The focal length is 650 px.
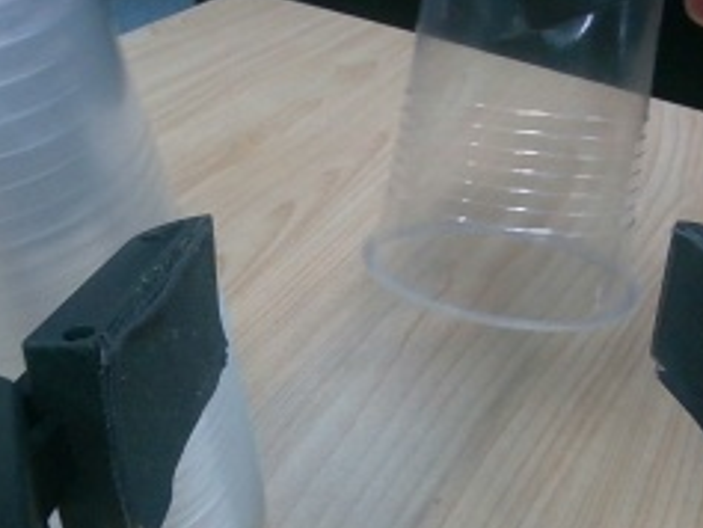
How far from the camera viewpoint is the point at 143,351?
7.6 centimetres

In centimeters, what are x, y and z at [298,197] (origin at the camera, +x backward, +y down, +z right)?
(-33.3, -3.5, -2.7)

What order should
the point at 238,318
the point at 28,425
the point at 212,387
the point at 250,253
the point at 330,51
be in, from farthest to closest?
the point at 330,51 > the point at 250,253 > the point at 238,318 > the point at 212,387 > the point at 28,425

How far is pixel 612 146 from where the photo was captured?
131mm

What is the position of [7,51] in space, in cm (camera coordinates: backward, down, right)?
(-9.1, -3.0, -4.8)

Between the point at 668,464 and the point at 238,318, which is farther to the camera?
the point at 238,318

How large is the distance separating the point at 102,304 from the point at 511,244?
0.087 meters

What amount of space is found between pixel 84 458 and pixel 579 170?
4.09 inches

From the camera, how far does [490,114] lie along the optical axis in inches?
5.15

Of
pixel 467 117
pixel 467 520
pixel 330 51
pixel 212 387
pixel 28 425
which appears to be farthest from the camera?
pixel 330 51

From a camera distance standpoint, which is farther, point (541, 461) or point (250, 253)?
point (250, 253)

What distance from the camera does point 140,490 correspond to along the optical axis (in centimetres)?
7.5

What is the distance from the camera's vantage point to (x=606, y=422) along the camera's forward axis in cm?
22.6

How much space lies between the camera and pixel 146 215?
4.20 inches

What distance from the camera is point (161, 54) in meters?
0.469

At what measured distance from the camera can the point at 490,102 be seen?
130 millimetres

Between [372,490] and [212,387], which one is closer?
[212,387]

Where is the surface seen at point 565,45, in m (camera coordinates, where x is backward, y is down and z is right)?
(-0.122, -0.043, 0.042)

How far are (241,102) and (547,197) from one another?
31.5 centimetres

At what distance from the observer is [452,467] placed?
0.216 meters

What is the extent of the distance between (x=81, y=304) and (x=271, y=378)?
0.175m

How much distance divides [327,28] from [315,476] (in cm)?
38.4
